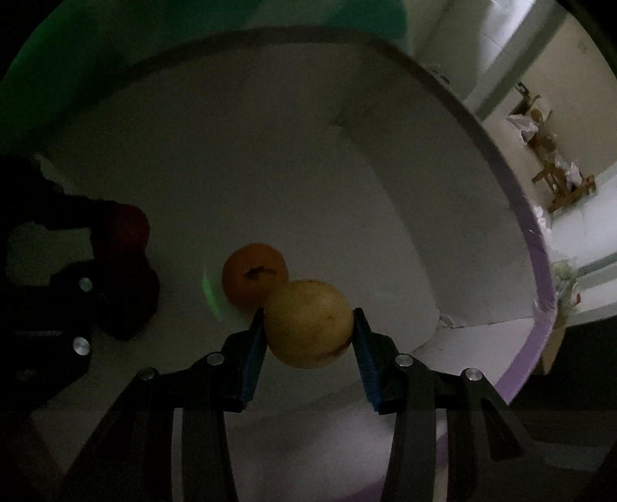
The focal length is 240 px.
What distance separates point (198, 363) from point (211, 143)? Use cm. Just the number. 21.2
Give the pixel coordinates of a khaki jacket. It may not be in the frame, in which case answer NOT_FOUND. NOT_FOUND
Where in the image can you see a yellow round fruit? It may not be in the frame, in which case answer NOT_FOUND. (309, 323)
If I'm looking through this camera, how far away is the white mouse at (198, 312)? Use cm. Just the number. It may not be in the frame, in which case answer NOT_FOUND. NOT_FOUND
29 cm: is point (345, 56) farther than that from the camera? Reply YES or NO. NO.
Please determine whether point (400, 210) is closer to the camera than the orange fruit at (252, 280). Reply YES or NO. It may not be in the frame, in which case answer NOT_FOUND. NO.
